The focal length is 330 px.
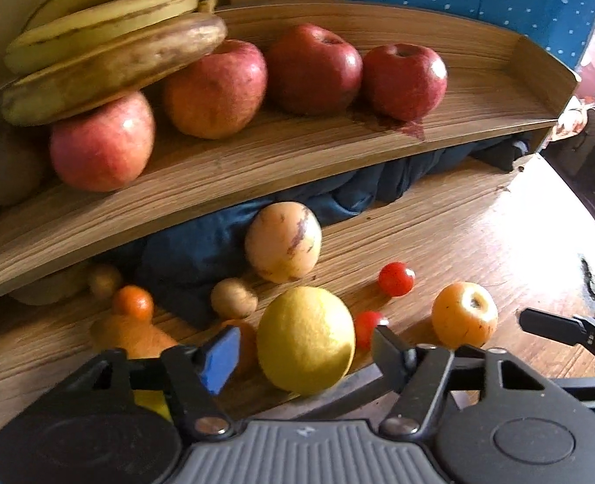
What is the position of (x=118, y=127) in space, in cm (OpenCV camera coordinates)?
(-8.7, -5.6, 13.3)

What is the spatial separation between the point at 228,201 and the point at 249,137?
0.047 meters

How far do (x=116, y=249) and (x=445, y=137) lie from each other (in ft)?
0.809

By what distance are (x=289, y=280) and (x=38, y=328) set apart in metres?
0.191

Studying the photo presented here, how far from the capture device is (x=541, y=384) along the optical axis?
0.194ft

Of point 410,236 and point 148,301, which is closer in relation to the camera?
point 148,301

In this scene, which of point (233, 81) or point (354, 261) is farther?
point (354, 261)

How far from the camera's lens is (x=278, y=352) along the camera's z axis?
6.02 inches

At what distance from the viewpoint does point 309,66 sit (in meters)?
0.178

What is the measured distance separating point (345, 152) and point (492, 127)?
0.535ft

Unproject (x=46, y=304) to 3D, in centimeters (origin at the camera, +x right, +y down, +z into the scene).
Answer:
(-18.0, 4.2, 17.6)

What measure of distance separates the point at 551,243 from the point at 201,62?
35.1 centimetres

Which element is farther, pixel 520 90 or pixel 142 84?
pixel 520 90

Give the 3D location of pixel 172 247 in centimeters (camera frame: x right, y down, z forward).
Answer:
(-7.3, 0.3, 17.8)

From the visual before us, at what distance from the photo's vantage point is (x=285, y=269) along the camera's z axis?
0.621ft

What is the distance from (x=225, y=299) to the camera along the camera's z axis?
0.184 meters

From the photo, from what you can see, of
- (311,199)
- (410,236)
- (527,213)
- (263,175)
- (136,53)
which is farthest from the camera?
(527,213)

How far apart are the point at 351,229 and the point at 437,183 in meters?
0.111

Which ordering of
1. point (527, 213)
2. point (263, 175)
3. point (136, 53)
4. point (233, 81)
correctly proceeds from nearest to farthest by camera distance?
point (136, 53) < point (233, 81) < point (263, 175) < point (527, 213)

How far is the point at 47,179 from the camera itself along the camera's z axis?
6.30 inches

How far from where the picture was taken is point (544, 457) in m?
0.036

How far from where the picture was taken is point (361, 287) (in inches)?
8.69

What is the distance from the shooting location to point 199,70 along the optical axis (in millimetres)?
150
